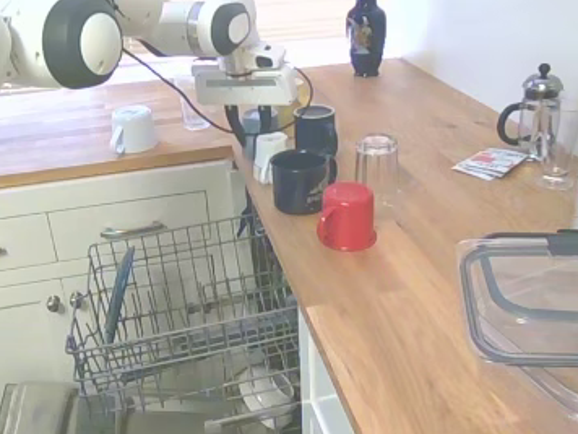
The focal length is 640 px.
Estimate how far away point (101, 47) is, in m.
0.690
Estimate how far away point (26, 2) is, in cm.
69.7
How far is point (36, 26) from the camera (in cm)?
67.9
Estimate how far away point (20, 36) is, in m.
0.686
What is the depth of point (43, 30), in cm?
67.5
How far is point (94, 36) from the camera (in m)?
0.683
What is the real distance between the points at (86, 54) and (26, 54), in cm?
6.8
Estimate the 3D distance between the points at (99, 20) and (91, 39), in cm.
2.6
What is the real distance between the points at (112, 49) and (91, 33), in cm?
3.2
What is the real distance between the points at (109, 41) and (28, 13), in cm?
9.0
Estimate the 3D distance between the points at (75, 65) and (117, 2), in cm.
15.2
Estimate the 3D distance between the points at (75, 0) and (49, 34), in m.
0.048
